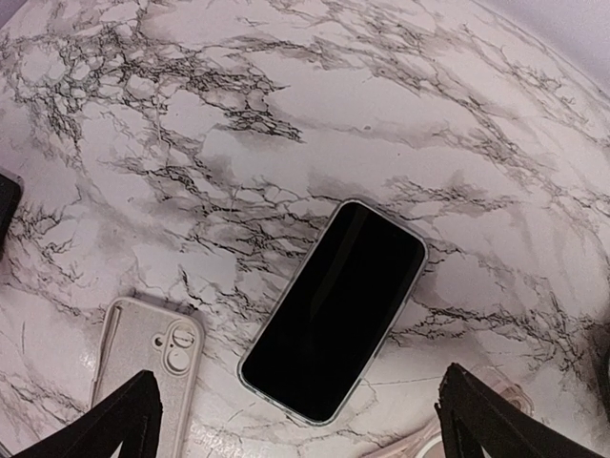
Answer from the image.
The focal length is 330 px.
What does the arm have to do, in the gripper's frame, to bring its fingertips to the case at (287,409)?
Travel 0.7 centimetres left, 10.5 centimetres down and 6.0 centimetres forward.

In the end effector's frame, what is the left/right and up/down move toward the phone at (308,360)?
To line the gripper up with the phone at (308,360) in its own frame, it should move 0.7 centimetres right and 7.9 centimetres down.

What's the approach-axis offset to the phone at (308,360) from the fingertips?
Looks like 8.2 centimetres.

